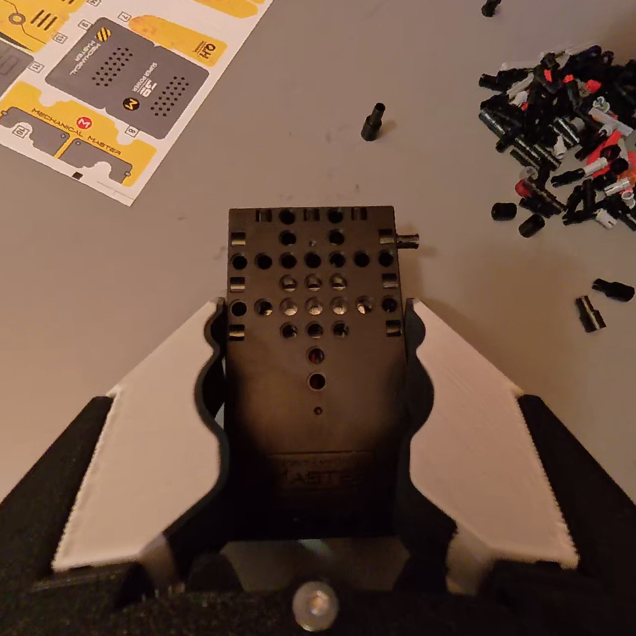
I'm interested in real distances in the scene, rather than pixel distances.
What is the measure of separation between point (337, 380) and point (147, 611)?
0.269ft

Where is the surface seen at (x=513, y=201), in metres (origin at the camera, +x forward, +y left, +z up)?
(0.199, -0.092, 0.053)

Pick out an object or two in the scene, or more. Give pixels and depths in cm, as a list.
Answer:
- small black peg (408, 238): 15.3 cm

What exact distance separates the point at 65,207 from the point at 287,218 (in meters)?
0.083

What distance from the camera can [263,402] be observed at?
0.399 feet

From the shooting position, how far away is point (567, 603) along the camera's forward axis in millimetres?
53

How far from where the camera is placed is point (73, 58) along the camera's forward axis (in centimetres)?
17.6

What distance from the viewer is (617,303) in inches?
7.54

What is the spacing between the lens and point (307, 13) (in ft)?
0.689

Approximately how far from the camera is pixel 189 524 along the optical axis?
0.064 meters

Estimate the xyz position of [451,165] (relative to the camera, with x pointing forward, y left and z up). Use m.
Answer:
(0.198, -0.062, 0.070)

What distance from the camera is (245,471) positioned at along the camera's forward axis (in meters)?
0.116

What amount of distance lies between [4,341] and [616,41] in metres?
0.344

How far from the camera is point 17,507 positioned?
0.214ft

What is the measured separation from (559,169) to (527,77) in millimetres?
53
